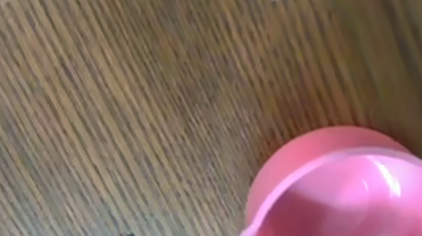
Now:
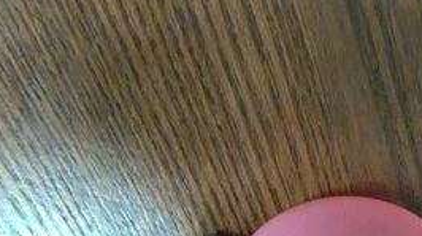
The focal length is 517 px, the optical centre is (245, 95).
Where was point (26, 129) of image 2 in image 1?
[188, 144]
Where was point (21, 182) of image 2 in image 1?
[183, 182]
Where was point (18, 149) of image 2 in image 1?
[182, 158]
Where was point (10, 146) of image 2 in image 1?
[177, 156]
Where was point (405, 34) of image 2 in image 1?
out of view
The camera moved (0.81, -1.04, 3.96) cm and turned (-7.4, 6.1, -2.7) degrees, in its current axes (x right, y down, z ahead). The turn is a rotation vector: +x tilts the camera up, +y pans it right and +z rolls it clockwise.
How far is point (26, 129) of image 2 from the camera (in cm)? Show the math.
In image 1: (188, 144)
Lens distortion: small
With the camera's turn undone = (188, 144) rotated by (7.4, -6.1, 2.7) degrees = (131, 73)
Shift in x = 131 - 26 = 105 px
Pixels from centre = 131 - 245 = -114 px
Depth = (focal length · move right - pixels from centre · move ahead) / shift = (517 · 0.81 - (-114) · 3.96) / 105 = (418.77 - (-451.44)) / 105 = 870.21 / 105 = 8.3 cm
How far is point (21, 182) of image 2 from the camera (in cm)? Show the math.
In image 1: (183, 182)
Lens distortion: small
With the camera's turn undone = (183, 182) rotated by (7.4, -6.1, 2.7) degrees = (125, 111)
Shift in x = 125 - 21 = 104 px
Pixels from centre = 125 - 245 = -120 px
Depth = (focal length · move right - pixels from centre · move ahead) / shift = (517 · 0.81 - (-120) · 3.96) / 104 = (418.77 - (-475.2)) / 104 = 893.97 / 104 = 8.6 cm
